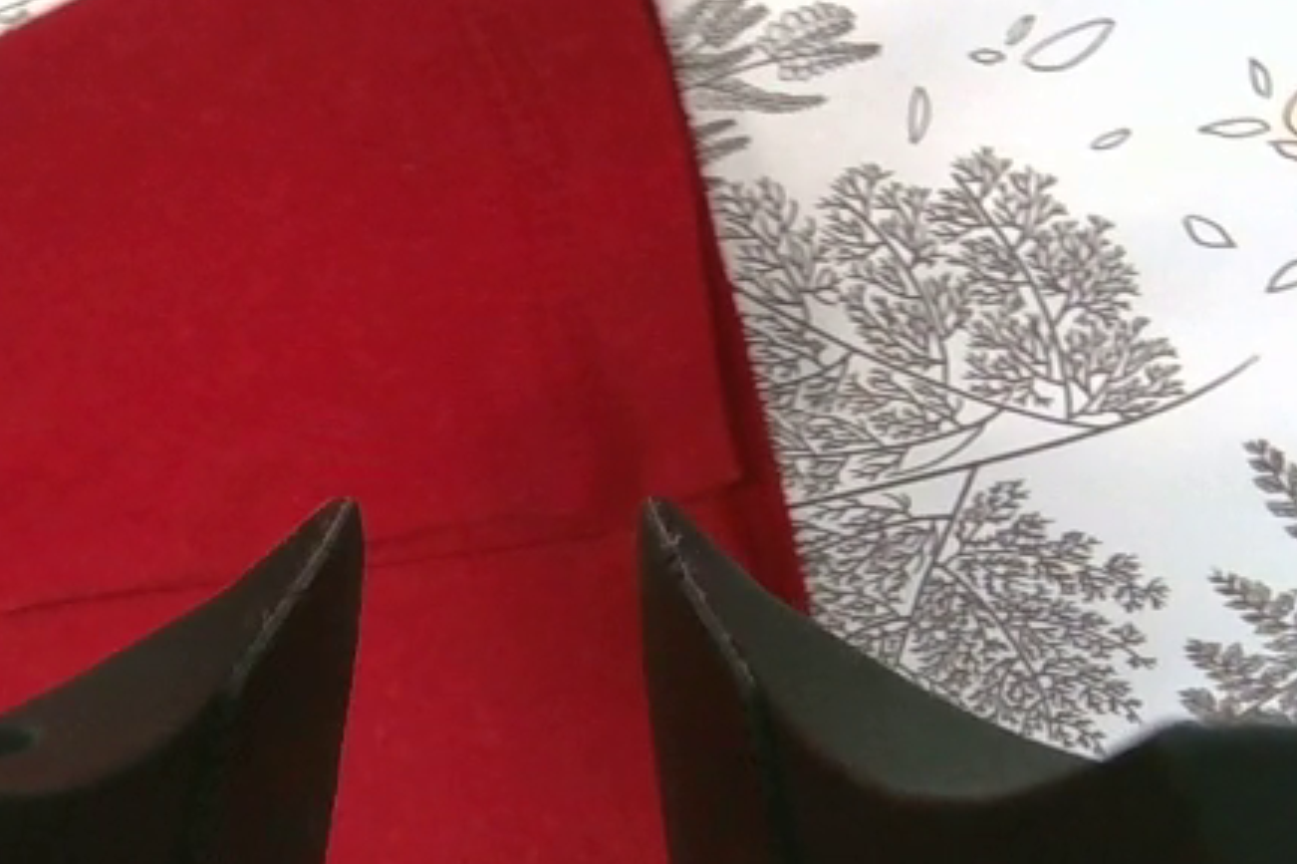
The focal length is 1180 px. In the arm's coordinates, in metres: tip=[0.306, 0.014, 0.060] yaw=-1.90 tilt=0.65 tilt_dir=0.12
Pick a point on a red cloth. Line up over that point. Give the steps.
Red cloth: at (10, 336)
Going straight down, the gripper lands at: (571, 436)
Gap right in the image ≈ -0.105 m
Gap up in the image ≈ 0.007 m
Image right, in the arm's axes = (cos(yaw), sin(yaw)) = (cos(-1.90), sin(-1.90)) = (-0.323, -0.946)
Image up, in the arm's axes = (-sin(yaw), cos(yaw)) = (0.946, -0.323)
Move = gap right * image right + gap up * image up = -0.105 * (-0.323, -0.946) + 0.007 * (0.946, -0.323) = (0.041, 0.097) m
Goal = tip + move = (0.306, 0.014) + (0.041, 0.097) = (0.347, 0.111) m
Distance to move = sqrt(0.041^2 + 0.097^2) = 0.105 m
Lined up before the move (within 0.02 m)? 0.105 >= 0.02, so no
